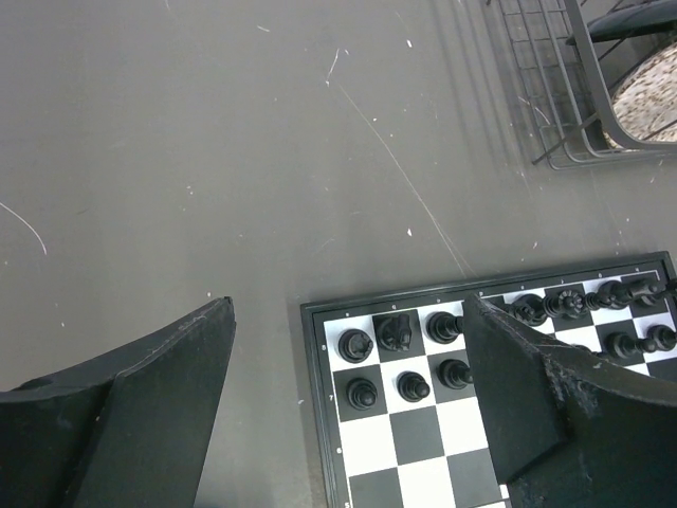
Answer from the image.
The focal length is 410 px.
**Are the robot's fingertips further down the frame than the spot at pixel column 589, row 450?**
no

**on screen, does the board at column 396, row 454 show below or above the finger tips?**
below

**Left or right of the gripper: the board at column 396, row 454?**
right

